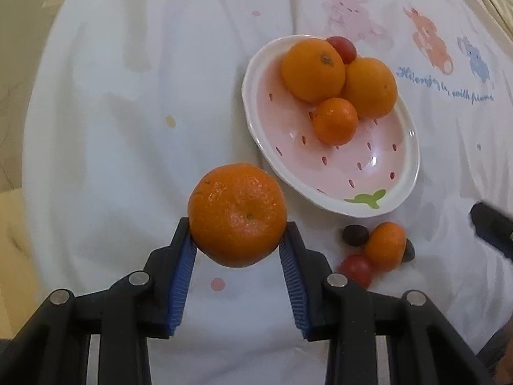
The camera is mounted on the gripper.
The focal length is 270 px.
Operator: open gripper how much for the large mandarin? Measure in meters.
Robot: Roughly 0.041m.
Operator: Find the real distance, not the image one, between the strawberry-patterned plate at (390, 201) and the large mandarin at (238, 214). Measure in meters.
Robot: The distance is about 0.178m.
Operator: Which is the closer of the two, the large mandarin or the strawberry-patterned plate?
Robot: The large mandarin is closer.
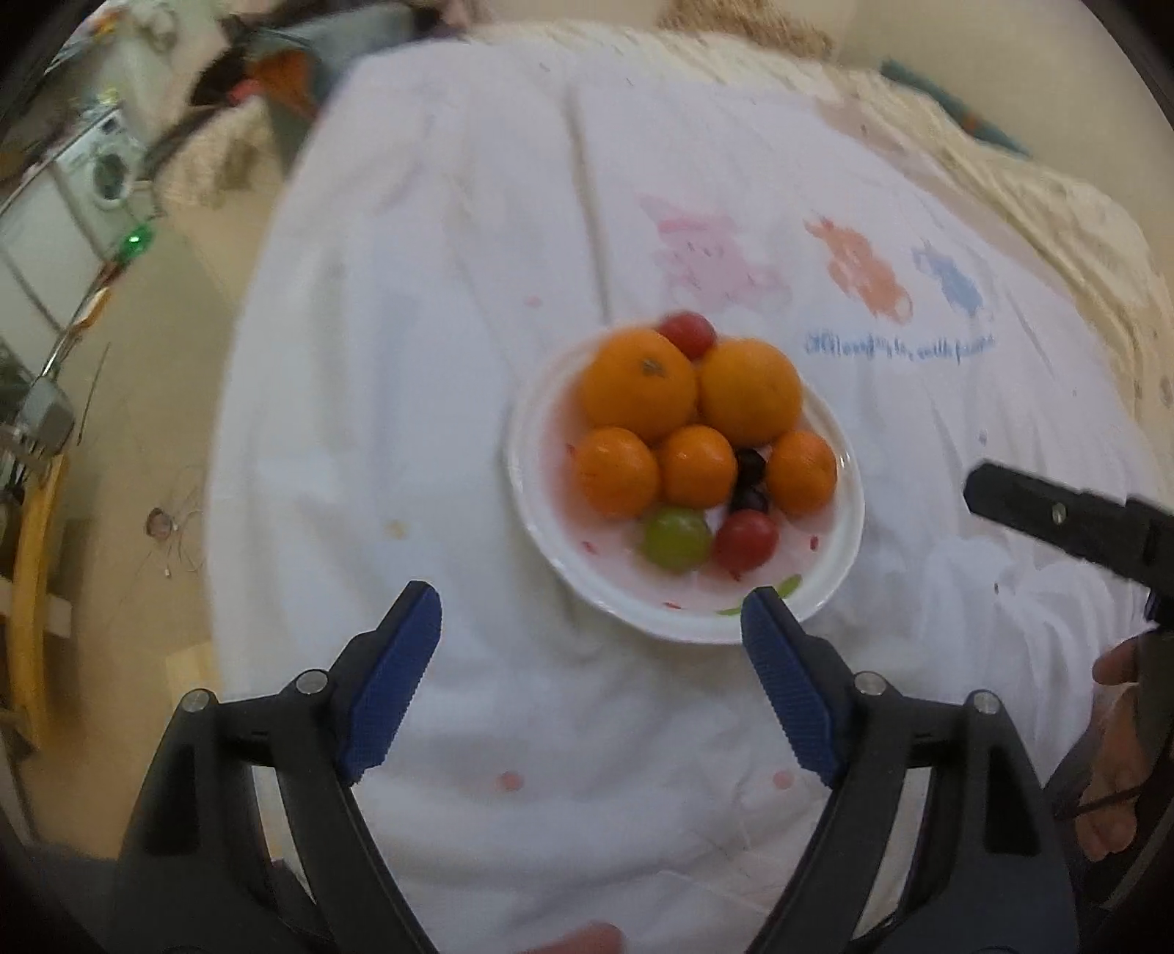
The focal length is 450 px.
Operator: open gripper how much for the green fruit? Measure in meters.
Robot: Roughly 0.033m.
Operator: Find the real distance, not the image one, between the plate at (536, 514) and the green fruit at (676, 540). Measure in meters.
Robot: The distance is about 0.065m.
